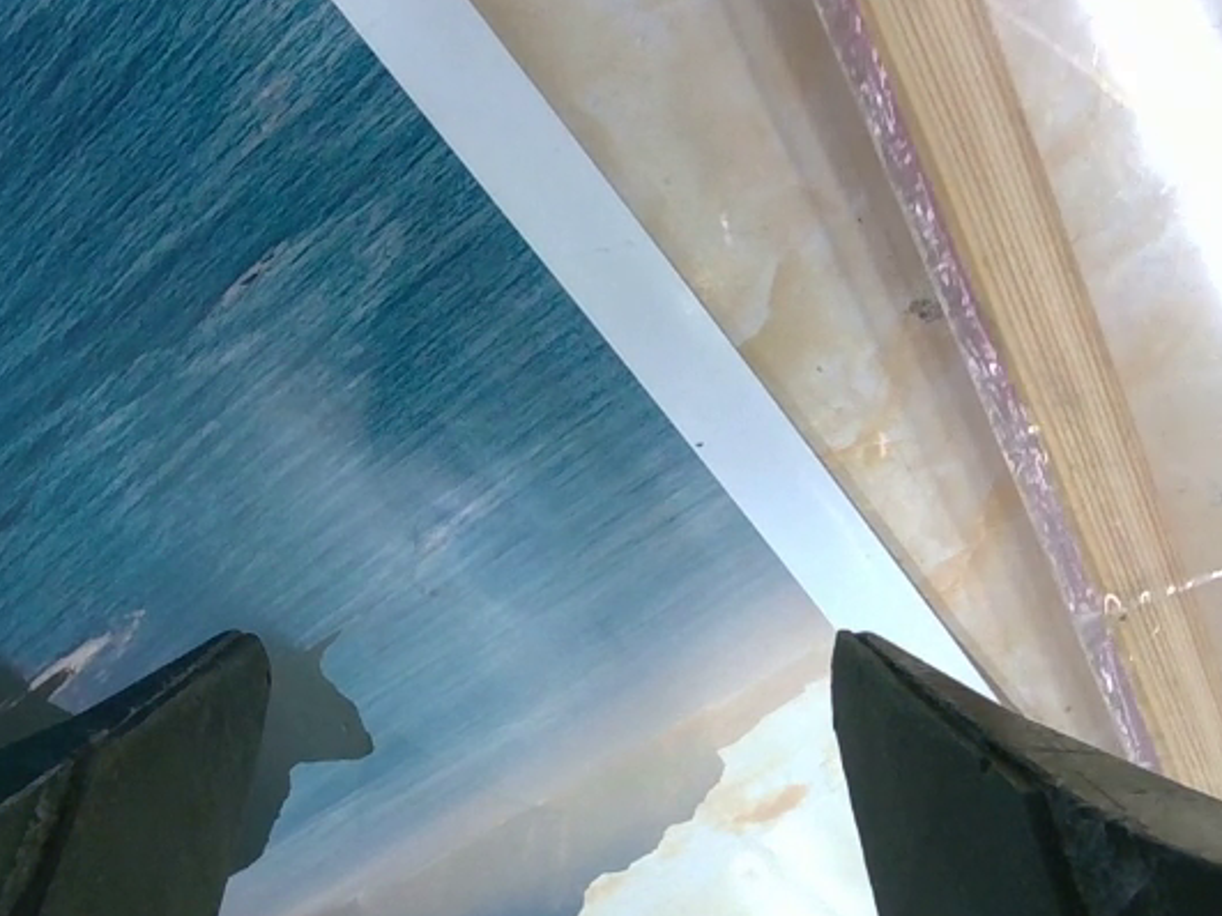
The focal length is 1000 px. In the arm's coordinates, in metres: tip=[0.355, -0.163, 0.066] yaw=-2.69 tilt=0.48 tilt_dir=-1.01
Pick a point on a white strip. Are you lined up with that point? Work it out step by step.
White strip: at (403, 5)
Spot straight below the gripper: (559, 525)
Error right in the image: about -0.024 m
Error up in the image: about 0.090 m
Image right, in the arm's axes = (cos(yaw), sin(yaw)) = (cos(-2.69), sin(-2.69)) = (-0.900, -0.436)
Image up, in the arm's axes = (-sin(yaw), cos(yaw)) = (0.436, -0.900)
Move = error right * image right + error up * image up = -0.024 * (-0.900, -0.436) + 0.090 * (0.436, -0.900) = (0.061, -0.071) m
Goal = tip + move = (0.355, -0.163) + (0.061, -0.071) = (0.416, -0.234) m
Distance to move = sqrt(0.061^2 + (-0.071)^2) = 0.094 m
Lined up (within 0.02 m)? 0.094 >= 0.02, so no
